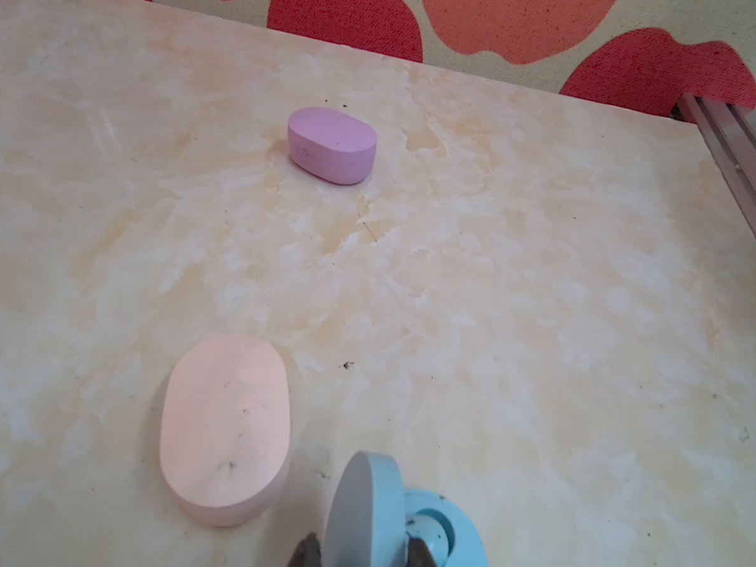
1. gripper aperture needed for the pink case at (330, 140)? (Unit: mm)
Approximately 56mm
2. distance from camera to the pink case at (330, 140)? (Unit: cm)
Approximately 25.6cm
